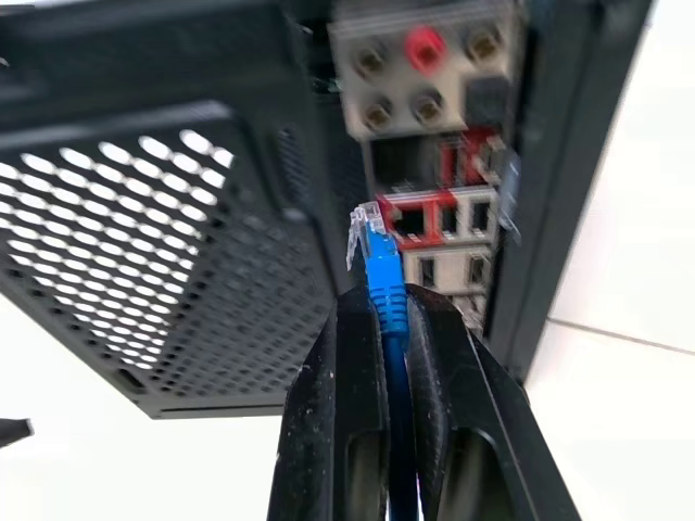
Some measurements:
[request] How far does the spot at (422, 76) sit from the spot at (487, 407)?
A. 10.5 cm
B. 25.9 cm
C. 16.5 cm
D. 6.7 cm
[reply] D. 6.7 cm
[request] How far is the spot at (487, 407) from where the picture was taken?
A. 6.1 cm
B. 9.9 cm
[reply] A. 6.1 cm
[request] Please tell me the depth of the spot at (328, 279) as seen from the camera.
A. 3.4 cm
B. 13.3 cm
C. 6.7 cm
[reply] B. 13.3 cm
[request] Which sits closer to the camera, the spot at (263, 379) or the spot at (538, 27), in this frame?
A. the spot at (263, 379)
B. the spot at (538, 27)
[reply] B. the spot at (538, 27)
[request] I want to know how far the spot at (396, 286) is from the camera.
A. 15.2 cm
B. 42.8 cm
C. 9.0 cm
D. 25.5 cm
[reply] C. 9.0 cm
